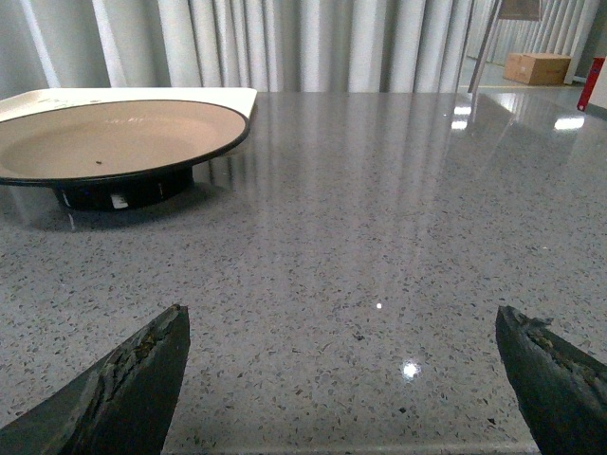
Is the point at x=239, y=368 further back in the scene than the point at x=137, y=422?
yes
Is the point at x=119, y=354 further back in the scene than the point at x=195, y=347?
no
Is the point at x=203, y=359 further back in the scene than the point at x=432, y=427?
yes
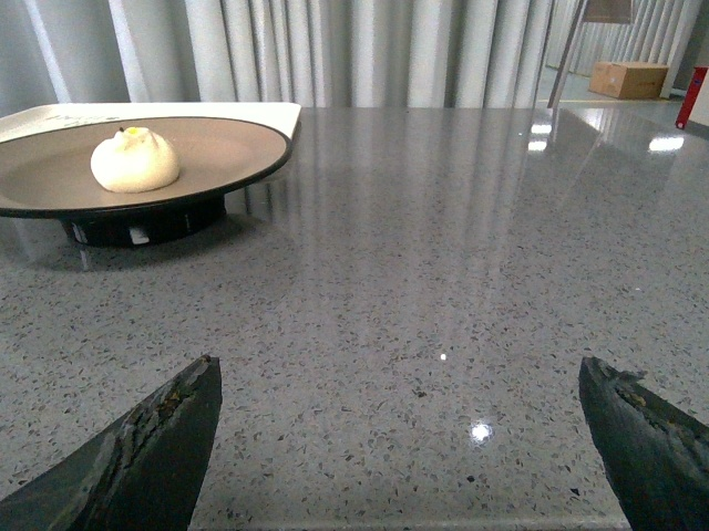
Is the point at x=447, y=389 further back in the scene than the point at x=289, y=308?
no
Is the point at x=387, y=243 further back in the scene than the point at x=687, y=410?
yes
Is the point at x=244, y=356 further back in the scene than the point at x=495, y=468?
yes
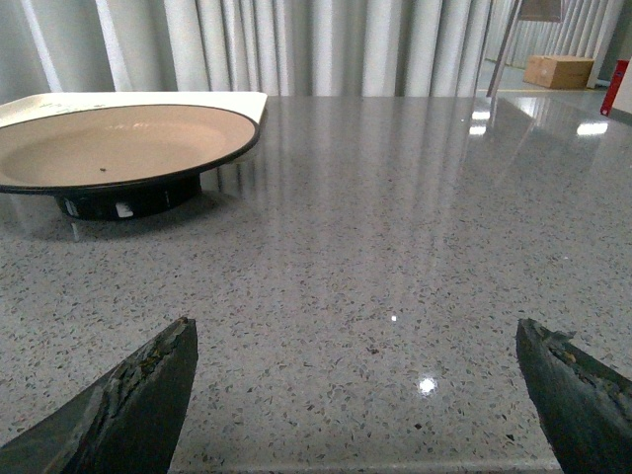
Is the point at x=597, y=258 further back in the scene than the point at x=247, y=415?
yes
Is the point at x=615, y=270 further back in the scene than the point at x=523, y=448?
yes
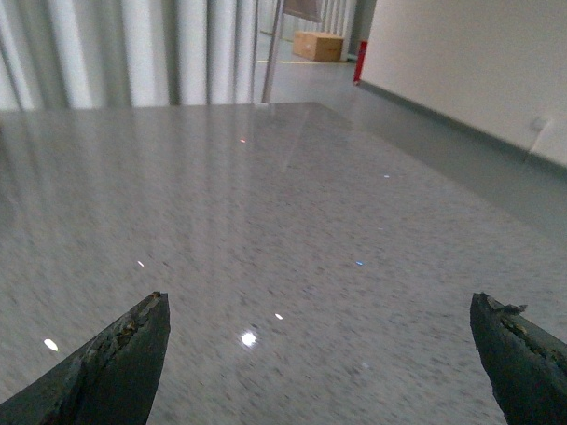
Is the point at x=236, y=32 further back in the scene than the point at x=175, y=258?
yes
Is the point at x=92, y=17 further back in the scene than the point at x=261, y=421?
yes
